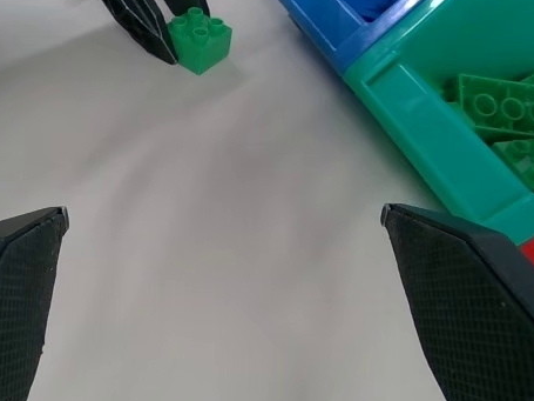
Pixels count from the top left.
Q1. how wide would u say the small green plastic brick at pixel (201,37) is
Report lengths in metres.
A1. 0.031 metres

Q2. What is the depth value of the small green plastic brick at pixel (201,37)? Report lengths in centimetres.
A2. 26.1 centimetres

